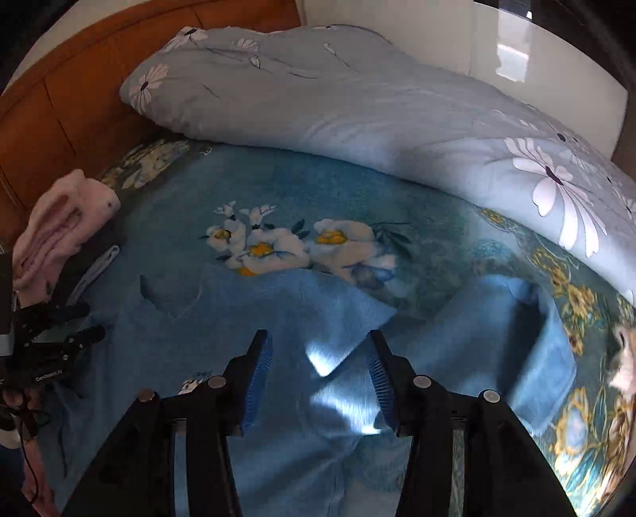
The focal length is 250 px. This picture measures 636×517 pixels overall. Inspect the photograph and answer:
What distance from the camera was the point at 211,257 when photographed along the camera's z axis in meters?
0.26

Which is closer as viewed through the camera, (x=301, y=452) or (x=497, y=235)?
(x=301, y=452)

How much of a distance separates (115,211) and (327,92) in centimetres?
44.5

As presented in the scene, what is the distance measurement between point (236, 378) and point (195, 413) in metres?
0.02

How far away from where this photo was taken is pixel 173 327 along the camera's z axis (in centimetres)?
20.8

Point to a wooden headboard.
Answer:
(59, 99)

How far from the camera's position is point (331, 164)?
330mm

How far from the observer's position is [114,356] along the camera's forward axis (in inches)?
7.59

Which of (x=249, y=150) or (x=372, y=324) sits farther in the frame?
(x=249, y=150)

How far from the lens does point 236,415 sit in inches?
2.62

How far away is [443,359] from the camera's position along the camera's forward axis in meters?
0.15

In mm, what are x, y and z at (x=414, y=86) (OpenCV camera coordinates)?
(234, -451, 425)

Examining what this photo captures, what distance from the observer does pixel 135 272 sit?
0.26 meters

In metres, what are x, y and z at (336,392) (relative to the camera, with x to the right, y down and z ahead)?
(0.013, 0.084, 0.159)

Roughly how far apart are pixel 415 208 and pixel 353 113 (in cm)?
18.6

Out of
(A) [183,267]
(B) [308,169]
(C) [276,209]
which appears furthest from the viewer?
(B) [308,169]

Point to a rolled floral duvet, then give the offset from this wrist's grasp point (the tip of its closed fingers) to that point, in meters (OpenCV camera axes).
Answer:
(357,103), offset (0.069, -0.328, 0.213)

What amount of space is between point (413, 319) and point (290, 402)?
117 mm

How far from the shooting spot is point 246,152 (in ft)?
1.28
